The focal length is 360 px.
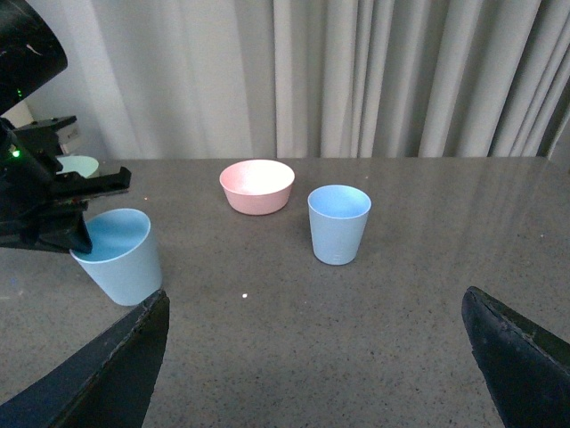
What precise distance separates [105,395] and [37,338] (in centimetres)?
38.2

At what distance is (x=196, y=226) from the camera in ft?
1.77

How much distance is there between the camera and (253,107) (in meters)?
0.68

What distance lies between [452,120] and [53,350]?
746mm

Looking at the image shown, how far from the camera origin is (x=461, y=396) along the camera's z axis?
313 millimetres

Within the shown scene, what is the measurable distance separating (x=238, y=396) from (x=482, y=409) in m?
0.21

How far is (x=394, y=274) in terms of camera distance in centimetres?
44.7

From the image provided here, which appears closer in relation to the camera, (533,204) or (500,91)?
(533,204)

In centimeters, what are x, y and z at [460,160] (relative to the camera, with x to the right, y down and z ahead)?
(36.8, -12.2, 73.8)

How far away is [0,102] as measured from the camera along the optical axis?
0.744ft

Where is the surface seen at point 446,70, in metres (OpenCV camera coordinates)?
(0.293, -0.267, 0.638)

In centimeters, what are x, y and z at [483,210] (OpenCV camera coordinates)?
(32.1, -1.2, 57.2)

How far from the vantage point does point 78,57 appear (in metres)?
0.64

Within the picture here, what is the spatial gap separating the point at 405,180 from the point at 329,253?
0.29 meters

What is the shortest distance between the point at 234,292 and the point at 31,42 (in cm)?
29.8

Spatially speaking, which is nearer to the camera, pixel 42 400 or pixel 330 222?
pixel 42 400

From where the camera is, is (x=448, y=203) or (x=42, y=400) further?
(x=448, y=203)

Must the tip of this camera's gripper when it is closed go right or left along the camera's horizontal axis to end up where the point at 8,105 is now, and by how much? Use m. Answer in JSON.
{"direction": "left", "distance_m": 0.191}

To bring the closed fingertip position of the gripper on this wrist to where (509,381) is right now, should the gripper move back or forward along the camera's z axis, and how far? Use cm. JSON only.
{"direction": "back", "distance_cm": 1.9}

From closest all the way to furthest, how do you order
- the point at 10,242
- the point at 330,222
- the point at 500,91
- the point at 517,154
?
the point at 10,242
the point at 330,222
the point at 500,91
the point at 517,154

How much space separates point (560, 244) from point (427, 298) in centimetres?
24.4

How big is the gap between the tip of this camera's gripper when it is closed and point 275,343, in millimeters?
281

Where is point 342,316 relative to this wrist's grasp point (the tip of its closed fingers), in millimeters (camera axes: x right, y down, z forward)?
(55, 85, 289)

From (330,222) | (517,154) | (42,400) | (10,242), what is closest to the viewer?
(42,400)

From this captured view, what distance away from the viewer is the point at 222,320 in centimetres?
38.6

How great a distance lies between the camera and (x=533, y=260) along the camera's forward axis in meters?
0.47

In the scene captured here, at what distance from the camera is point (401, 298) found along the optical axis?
41.1 cm
